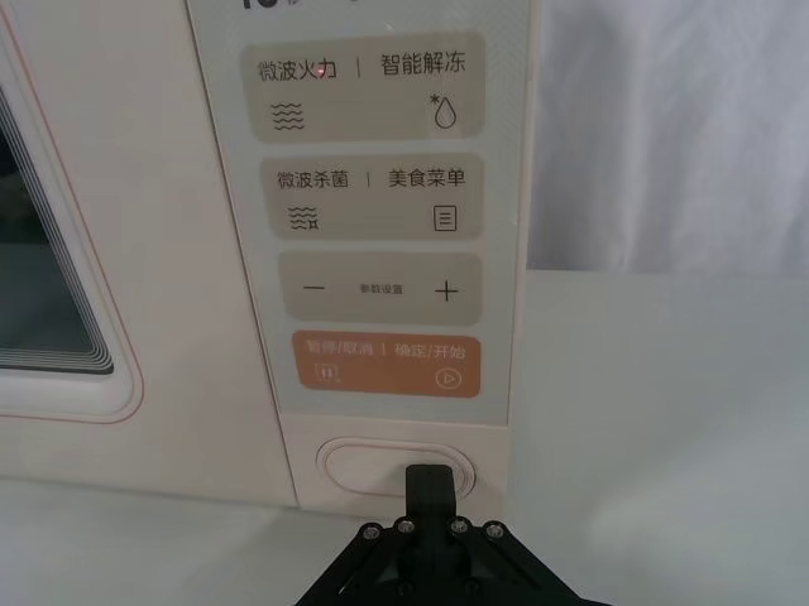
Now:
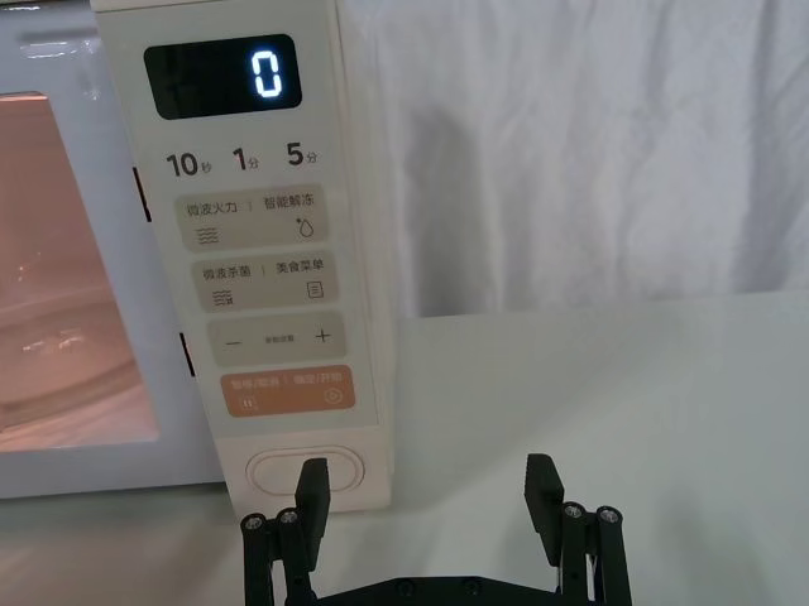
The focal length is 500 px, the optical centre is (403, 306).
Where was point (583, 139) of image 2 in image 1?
[784, 54]
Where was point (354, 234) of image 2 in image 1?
[524, 129]
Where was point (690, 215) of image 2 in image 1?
out of view
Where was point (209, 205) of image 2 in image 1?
[293, 63]
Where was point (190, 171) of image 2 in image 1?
[266, 1]
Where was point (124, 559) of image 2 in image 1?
[166, 532]
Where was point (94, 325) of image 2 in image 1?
hidden
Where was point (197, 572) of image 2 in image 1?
[248, 568]
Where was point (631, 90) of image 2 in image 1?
out of view
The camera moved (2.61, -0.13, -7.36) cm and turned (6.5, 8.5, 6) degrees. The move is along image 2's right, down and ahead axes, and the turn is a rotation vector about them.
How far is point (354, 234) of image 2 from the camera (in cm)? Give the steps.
Match in image 1: (524, 129)
Lens distortion: small
Corrected for the turn = (524, 129) rotated by (-6.5, -8.5, -6) degrees = (430, 186)
Shift in x = 430 - 354 = 76 px
Pixels from centre = 430 - 403 = 27 px
Depth = (focal length · move right - pixels from centre · move ahead) / shift = (500 · 2.61 - 27 · (-7.36)) / 76 = (1305 - (-198.72)) / 76 = 1503.72 / 76 = 19.8 cm
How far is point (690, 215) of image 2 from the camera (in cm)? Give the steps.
Match in image 1: out of view, so can't triangulate
Estimated depth ≈ 53.4 cm
